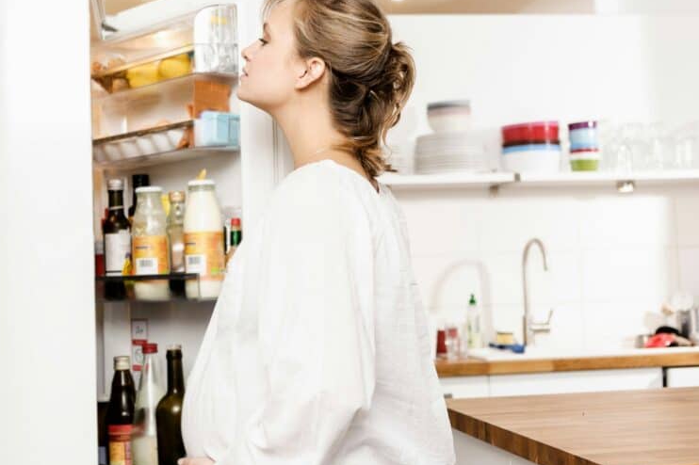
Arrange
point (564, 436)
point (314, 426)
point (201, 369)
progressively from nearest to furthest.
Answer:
1. point (314, 426)
2. point (201, 369)
3. point (564, 436)

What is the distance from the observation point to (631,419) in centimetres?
197

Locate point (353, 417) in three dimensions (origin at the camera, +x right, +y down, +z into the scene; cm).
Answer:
(1, 25, 131)

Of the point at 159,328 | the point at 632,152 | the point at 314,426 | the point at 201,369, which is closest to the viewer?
the point at 314,426

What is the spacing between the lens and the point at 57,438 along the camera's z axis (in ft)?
5.36

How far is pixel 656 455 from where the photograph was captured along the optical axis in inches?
60.9

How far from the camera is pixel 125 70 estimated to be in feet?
7.25

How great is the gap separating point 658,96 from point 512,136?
28.5 inches

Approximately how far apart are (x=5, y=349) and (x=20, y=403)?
0.09 meters

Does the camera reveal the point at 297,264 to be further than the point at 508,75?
No

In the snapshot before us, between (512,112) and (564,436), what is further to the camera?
(512,112)

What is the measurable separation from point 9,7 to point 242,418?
81 centimetres

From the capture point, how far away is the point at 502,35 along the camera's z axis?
4060 mm

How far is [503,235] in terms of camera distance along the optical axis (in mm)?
4032

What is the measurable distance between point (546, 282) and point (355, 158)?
2.68 metres

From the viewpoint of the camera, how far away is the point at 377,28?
1.54 metres

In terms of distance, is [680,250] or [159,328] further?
[680,250]

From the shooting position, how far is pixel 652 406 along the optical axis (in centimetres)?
215

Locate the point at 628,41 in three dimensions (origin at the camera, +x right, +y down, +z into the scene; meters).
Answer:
(1.16, -0.80, 4.15)

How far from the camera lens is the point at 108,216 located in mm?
2142

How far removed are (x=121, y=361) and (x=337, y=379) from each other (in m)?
0.95

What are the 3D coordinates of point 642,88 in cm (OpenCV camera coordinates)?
(122, -60, 416)

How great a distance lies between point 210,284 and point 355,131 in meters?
0.56
